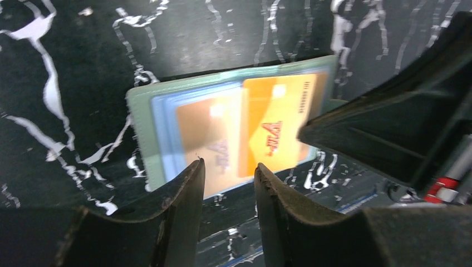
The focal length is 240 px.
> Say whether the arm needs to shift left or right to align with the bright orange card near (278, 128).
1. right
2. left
1
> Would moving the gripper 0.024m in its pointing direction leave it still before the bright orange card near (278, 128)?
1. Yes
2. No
1
